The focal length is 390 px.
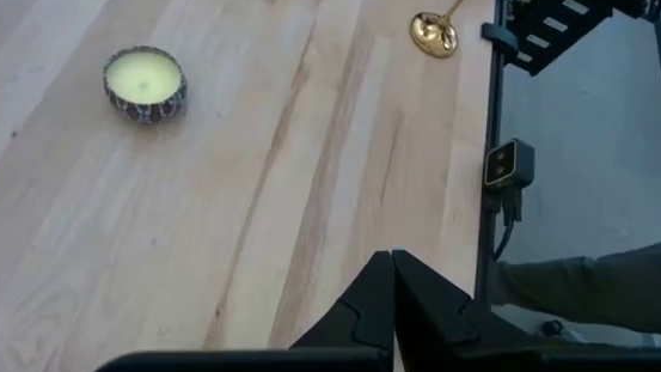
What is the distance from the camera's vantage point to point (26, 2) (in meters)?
0.360

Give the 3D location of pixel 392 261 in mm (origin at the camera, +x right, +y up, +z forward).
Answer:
(16, -19, 96)

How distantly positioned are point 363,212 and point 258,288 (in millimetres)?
122

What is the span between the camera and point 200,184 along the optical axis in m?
0.342

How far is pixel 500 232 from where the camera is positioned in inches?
16.56

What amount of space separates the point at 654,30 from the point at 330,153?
2954 millimetres

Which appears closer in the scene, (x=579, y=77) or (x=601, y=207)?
(x=601, y=207)

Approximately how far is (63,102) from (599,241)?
185.2 centimetres

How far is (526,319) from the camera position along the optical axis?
126.9cm

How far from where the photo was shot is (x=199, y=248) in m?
0.322

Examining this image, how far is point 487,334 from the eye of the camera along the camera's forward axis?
0.194 ft

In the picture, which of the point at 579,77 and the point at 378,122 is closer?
the point at 378,122

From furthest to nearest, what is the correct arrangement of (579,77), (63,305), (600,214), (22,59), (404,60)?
1. (579,77)
2. (600,214)
3. (404,60)
4. (22,59)
5. (63,305)

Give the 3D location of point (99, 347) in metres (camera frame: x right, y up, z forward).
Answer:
(-0.164, -0.115, 0.279)

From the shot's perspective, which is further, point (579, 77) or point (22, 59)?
point (579, 77)

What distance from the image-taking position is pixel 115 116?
1.128 feet

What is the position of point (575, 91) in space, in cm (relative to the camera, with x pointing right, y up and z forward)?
(122.7, 47.4, 187.4)

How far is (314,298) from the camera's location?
332 mm

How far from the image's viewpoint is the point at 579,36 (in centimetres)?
69.5

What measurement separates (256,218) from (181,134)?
0.101 m

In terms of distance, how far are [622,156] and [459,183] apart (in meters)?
1.889

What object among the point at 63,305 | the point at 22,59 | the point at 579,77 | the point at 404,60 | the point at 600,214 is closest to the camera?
the point at 63,305

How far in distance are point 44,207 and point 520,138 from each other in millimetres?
1710
